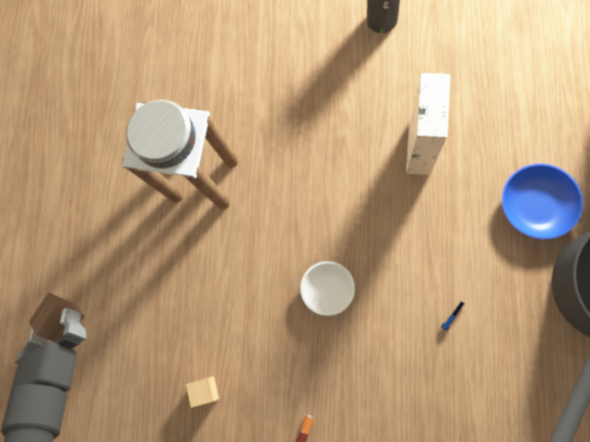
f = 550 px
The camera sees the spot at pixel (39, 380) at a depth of 70.3 cm.
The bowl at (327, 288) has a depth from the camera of 85.2 cm.
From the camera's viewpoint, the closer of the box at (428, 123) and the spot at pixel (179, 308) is the box at (428, 123).
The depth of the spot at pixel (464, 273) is 83.7 cm.
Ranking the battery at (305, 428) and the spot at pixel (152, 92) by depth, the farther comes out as the spot at pixel (152, 92).
